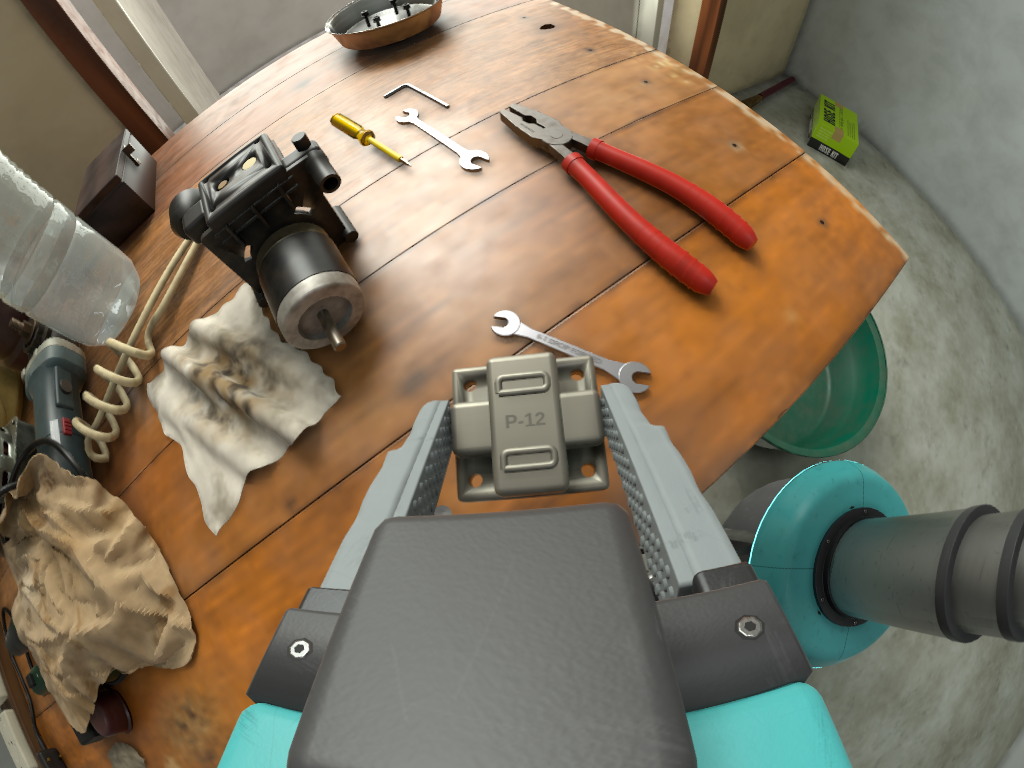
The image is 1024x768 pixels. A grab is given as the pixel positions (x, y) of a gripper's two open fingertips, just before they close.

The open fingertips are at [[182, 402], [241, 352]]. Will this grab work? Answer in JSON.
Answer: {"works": false, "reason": "blocked"}

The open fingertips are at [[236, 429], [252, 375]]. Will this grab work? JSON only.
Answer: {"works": true}

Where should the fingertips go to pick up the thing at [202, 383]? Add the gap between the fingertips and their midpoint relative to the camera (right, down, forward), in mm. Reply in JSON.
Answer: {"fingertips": [[229, 423], [254, 376]], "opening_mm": 38, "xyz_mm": [-184, 11, 255]}

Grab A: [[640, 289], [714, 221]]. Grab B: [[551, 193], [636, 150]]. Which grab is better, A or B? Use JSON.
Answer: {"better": "B", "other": "finger_hits_object"}

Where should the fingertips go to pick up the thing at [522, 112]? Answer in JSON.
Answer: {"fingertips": [[582, 223], [659, 163]]}

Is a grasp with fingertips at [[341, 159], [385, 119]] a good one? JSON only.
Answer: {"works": true}

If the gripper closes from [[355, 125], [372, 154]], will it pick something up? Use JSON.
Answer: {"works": false, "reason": "finger_hits_object"}

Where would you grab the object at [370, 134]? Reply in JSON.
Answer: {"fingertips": [[353, 153], [384, 130]]}

